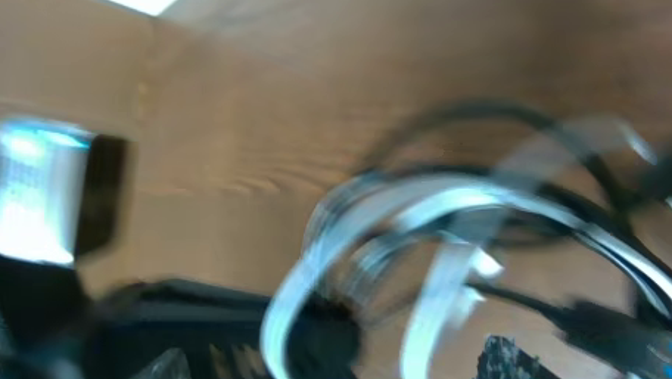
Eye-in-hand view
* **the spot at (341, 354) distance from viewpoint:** 16.0 centimeters.
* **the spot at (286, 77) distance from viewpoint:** 54.5 centimeters.
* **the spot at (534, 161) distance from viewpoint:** 30.9 centimeters.
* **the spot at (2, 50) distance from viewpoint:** 79.2 centimeters.
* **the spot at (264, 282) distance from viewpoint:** 52.5 centimeters.
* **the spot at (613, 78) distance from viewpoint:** 27.9 centimeters.
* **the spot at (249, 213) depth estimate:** 56.8 centimeters.
